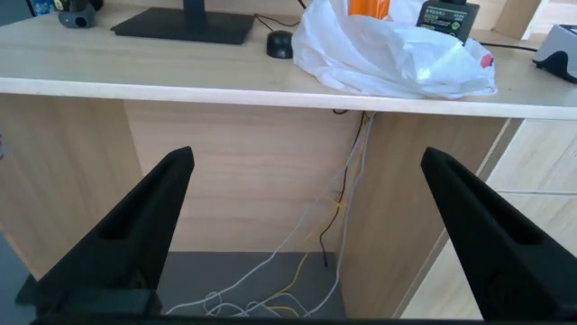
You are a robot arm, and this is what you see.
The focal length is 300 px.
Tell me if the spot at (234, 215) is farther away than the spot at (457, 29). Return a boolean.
true

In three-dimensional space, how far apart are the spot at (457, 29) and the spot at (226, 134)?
64.7 cm

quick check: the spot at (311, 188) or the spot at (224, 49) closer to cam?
the spot at (224, 49)

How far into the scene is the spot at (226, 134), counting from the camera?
87.3 cm

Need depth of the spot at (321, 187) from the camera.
101.0 cm

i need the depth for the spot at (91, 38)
47.0 cm

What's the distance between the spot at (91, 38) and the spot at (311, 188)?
73.2 cm

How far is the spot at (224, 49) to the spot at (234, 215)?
72.8 cm

